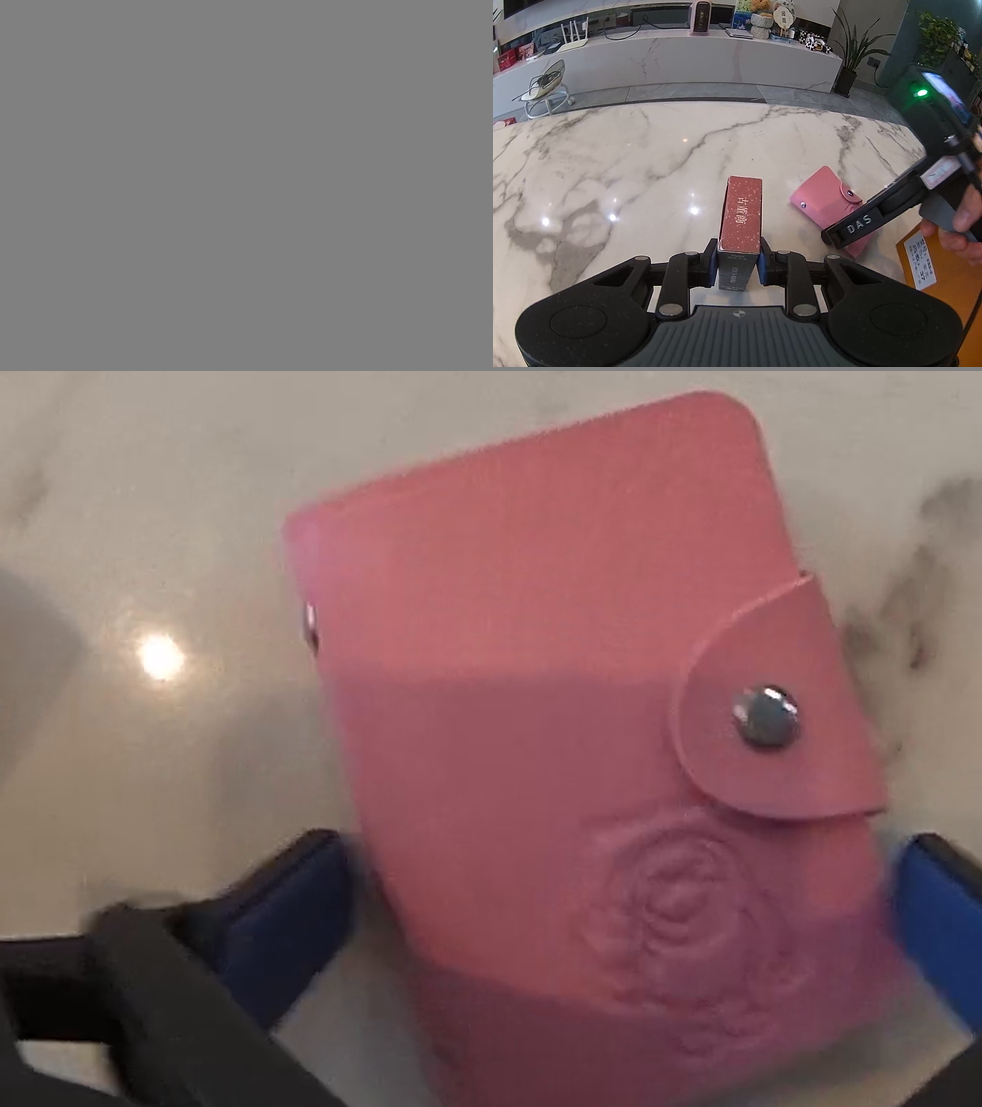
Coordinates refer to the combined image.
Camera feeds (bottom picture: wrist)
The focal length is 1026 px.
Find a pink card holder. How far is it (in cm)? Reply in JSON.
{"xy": [591, 729], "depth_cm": 13.7}
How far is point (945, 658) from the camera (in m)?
0.189
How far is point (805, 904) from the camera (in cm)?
13.4
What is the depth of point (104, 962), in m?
0.081
